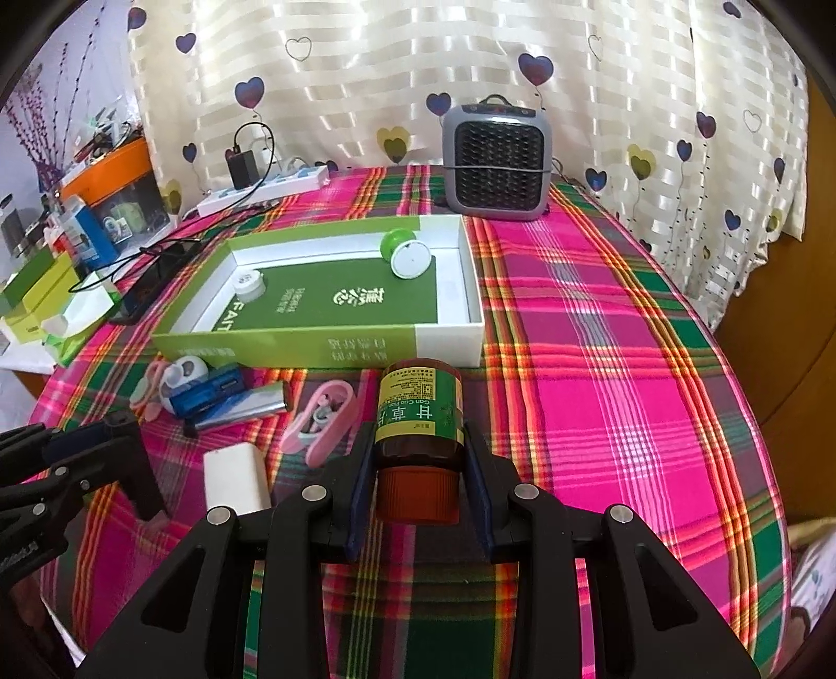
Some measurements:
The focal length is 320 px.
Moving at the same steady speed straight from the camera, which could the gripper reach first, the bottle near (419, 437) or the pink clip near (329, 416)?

The bottle

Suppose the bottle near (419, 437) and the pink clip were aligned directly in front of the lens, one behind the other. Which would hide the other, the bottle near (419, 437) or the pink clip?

The bottle

